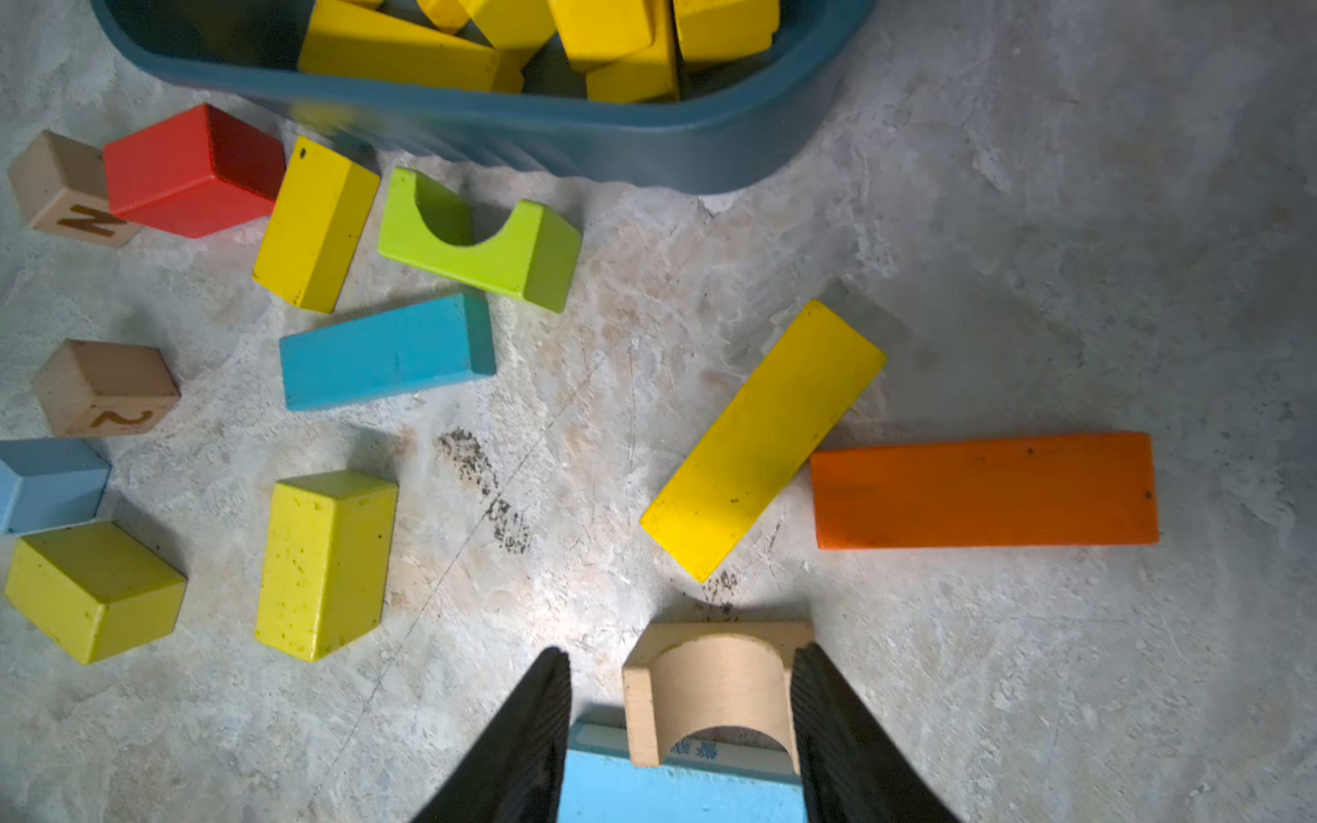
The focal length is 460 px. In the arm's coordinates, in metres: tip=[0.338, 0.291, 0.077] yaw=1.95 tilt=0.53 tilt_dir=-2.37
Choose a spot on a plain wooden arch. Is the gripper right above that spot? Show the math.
Plain wooden arch: at (706, 675)
Going straight down, the gripper lands at: (706, 578)
Offset right in the picture ~ -0.001 m
Offset up in the picture ~ -0.032 m
Picture right, in the arm's axes = (cos(yaw), sin(yaw)) = (cos(1.95), sin(1.95)) = (-0.370, 0.929)
Picture up, in the arm's axes = (-sin(yaw), cos(yaw)) = (-0.929, -0.370)
Move = offset right * picture right + offset up * picture up = -0.001 * (-0.370, 0.929) + (-0.032) * (-0.929, -0.370) = (0.030, 0.011) m
Goal = tip + move = (0.338, 0.291) + (0.030, 0.011) = (0.368, 0.302) m
Distance to move = sqrt(0.030**2 + 0.011**2) = 0.032 m
Lined up (within 0.02 m)? 0.032 >= 0.02, so no
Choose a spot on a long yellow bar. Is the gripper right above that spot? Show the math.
Long yellow bar: at (820, 364)
Going straight down, the gripper lands at: (706, 578)
Offset right in the picture ~ 0.035 m
Offset up in the picture ~ 0.064 m
Picture right, in the arm's axes = (cos(yaw), sin(yaw)) = (cos(1.95), sin(1.95)) = (-0.370, 0.929)
Picture up, in the arm's axes = (-sin(yaw), cos(yaw)) = (-0.929, -0.370)
Move = offset right * picture right + offset up * picture up = 0.035 * (-0.370, 0.929) + 0.064 * (-0.929, -0.370) = (-0.072, 0.009) m
Goal = tip + move = (0.338, 0.291) + (-0.072, 0.009) = (0.266, 0.300) m
Distance to move = sqrt((-0.072)**2 + 0.009**2) = 0.073 m
Lined up (within 0.02 m)? 0.073 >= 0.02, so no
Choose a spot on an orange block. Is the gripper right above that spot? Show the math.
Orange block: at (1067, 490)
Going straight down, the gripper lands at: (706, 578)
Offset right in the picture ~ 0.102 m
Offset up in the picture ~ 0.031 m
Picture right, in the arm's axes = (cos(yaw), sin(yaw)) = (cos(1.95), sin(1.95)) = (-0.370, 0.929)
Picture up, in the arm's axes = (-sin(yaw), cos(yaw)) = (-0.929, -0.370)
Move = offset right * picture right + offset up * picture up = 0.102 * (-0.370, 0.929) + 0.031 * (-0.929, -0.370) = (-0.067, 0.083) m
Goal = tip + move = (0.338, 0.291) + (-0.067, 0.083) = (0.271, 0.374) m
Distance to move = sqrt((-0.067)**2 + 0.083**2) = 0.107 m
Lined up (within 0.02 m)? 0.107 >= 0.02, so no
